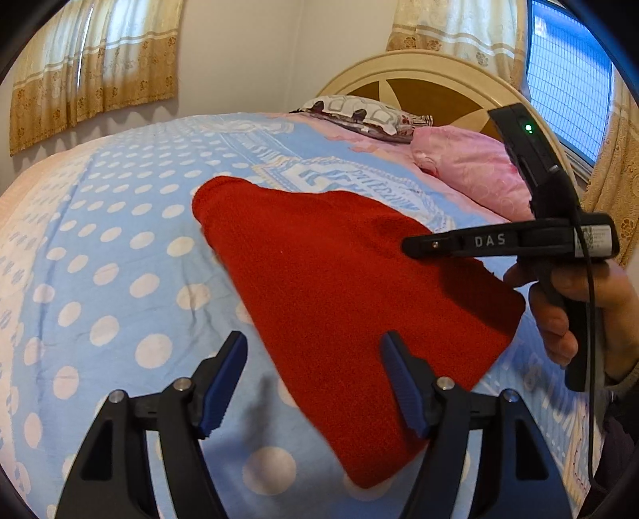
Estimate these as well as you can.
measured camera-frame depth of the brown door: Not in view.
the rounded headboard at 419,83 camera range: 83.5 centimetres.
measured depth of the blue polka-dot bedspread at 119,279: 17.9 centimetres.
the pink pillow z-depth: 48.7 centimetres.
